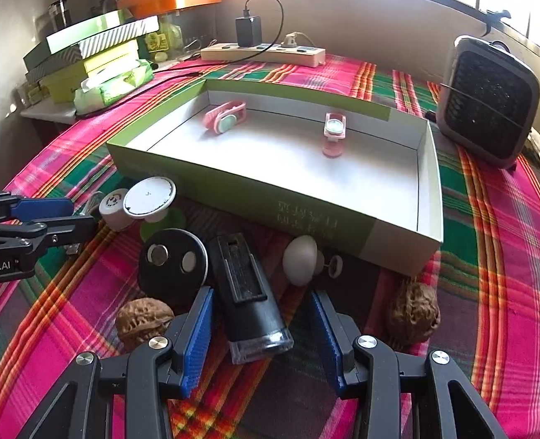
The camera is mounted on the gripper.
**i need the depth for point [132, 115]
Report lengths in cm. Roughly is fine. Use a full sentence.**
From the lens, point [132, 115] is about 29 cm away.

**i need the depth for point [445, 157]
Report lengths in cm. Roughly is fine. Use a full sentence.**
From the lens, point [445, 157] is about 21 cm away.

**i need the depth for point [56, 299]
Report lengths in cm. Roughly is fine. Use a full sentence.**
From the lens, point [56, 299] is about 12 cm away.

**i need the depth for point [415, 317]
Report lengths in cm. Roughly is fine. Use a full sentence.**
From the lens, point [415, 317] is about 9 cm away.

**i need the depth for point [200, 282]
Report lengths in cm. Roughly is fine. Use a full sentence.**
From the lens, point [200, 282] is about 12 cm away.

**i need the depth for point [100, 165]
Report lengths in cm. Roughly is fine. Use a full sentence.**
From the lens, point [100, 165] is about 22 cm away.

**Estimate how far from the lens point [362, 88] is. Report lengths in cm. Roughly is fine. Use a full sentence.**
Point [362, 88] has a depth from the camera of 33 cm.

